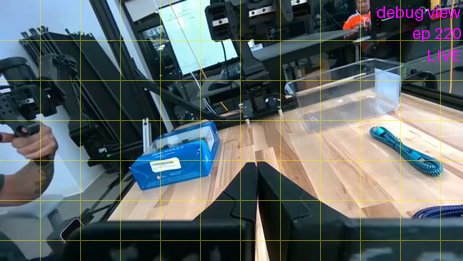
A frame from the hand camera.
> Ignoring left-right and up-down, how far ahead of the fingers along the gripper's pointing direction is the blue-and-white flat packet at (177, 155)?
~13.9 inches
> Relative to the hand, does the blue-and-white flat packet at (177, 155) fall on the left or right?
left
